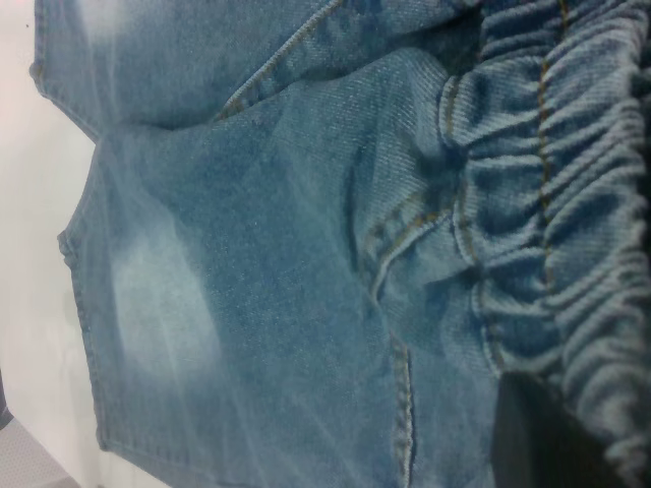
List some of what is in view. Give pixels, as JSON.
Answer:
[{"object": "gathered band", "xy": [570, 203]}]

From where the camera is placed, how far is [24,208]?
582mm

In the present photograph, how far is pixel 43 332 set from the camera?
1.959 ft

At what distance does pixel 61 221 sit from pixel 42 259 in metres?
0.081

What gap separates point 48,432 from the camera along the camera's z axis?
2.086 ft

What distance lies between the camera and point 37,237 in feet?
1.851

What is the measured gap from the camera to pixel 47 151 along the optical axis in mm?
503

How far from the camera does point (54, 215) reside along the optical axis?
0.515 m

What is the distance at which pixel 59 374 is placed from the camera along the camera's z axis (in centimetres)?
57.2

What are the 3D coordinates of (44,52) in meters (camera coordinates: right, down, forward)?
(-0.201, -0.144, 0.456)

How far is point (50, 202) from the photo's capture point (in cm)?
51.8

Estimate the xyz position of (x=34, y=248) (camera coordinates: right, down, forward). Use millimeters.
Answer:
(-265, -1, 579)

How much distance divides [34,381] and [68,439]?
0.109 meters

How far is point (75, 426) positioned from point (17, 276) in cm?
18.2
